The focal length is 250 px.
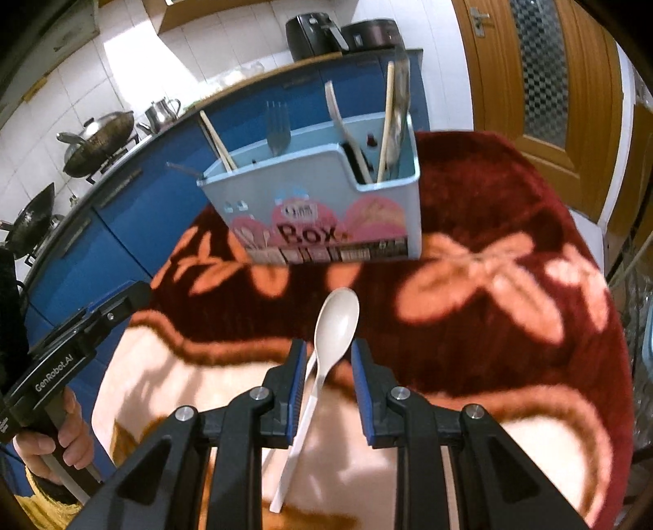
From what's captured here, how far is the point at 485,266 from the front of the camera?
0.176 m

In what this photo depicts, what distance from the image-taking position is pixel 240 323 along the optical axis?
0.217 metres

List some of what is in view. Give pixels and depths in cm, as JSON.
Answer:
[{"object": "beige spoon", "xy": [330, 338], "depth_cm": 17.1}, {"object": "tabletop", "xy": [509, 325], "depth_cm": 14.1}, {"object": "light blue utensil box", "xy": [326, 212], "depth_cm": 18.7}]

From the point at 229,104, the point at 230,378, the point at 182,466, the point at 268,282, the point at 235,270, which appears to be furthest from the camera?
the point at 229,104

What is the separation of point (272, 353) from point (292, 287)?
64 millimetres

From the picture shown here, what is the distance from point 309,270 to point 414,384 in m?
0.140

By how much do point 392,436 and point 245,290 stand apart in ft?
0.683

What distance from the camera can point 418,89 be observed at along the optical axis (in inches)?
39.84

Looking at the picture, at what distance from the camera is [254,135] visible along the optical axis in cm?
65.1

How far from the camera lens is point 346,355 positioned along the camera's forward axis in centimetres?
16.9

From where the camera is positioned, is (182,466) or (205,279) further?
(205,279)

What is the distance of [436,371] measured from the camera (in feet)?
0.466

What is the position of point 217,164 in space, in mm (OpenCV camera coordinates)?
(-114, -122, 220)

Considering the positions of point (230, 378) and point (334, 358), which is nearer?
point (334, 358)

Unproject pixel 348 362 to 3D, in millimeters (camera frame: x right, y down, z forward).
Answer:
(14, 54, 166)

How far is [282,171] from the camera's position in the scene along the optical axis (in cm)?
16.4

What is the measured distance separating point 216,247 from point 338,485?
328 mm

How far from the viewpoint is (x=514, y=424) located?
10.1cm
